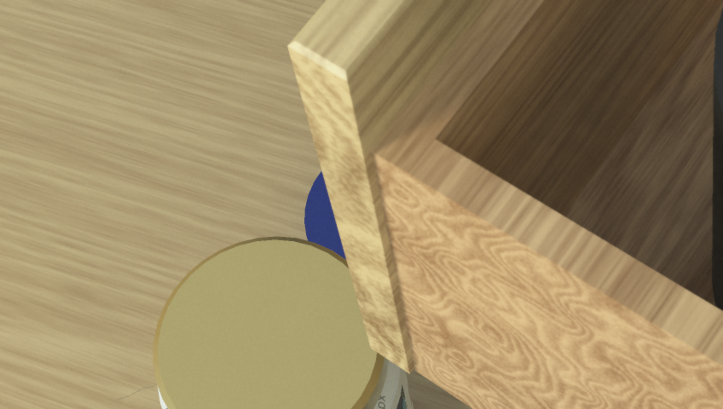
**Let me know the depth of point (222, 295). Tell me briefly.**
That's 41.4 cm.

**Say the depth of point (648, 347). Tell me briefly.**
It's about 23.8 cm away.

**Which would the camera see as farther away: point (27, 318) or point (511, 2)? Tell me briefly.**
That would be point (27, 318).

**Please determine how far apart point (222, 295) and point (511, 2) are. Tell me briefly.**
Around 18.2 cm, point to point.

